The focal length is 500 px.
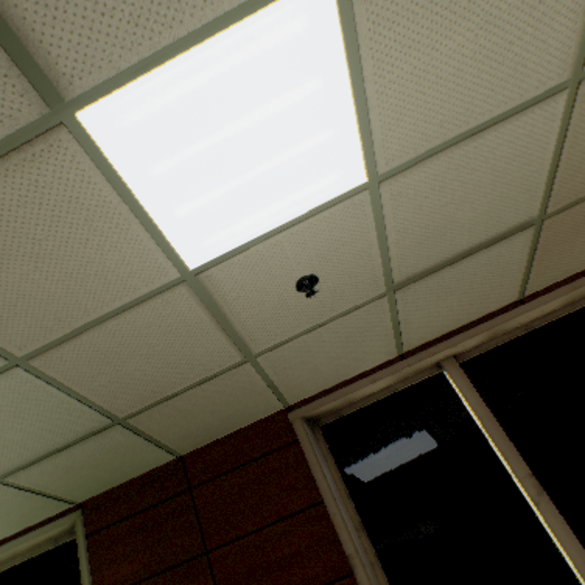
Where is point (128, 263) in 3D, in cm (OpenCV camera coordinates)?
(-76, -13, 223)

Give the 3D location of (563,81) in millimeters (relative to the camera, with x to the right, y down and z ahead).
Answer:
(1220, -954, 2474)

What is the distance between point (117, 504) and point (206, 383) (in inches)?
63.8

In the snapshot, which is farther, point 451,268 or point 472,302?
point 472,302

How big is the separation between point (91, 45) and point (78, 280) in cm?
104

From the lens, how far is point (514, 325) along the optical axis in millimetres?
4145

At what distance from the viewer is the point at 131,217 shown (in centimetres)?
204

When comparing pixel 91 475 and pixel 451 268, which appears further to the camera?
pixel 91 475

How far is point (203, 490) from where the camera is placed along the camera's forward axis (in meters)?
3.88

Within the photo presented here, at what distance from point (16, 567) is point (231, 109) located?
4414 millimetres

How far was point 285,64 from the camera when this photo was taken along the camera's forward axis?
183 centimetres

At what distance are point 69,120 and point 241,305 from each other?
1399 mm

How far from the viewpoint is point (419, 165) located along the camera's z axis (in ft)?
8.20

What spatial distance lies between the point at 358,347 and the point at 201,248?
177 centimetres

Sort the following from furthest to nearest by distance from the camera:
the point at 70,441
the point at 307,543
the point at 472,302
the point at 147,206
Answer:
the point at 472,302 > the point at 307,543 > the point at 70,441 > the point at 147,206

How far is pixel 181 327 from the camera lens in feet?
8.97

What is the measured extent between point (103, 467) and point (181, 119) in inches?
116

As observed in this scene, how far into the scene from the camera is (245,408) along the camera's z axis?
12.5 ft

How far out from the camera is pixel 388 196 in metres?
2.58

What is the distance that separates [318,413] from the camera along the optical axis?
4.07 meters

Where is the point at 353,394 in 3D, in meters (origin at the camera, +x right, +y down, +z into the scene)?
(0.48, 0.83, 4.04)

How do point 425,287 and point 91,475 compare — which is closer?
point 425,287

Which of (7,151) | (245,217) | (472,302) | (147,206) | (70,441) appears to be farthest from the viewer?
(472,302)
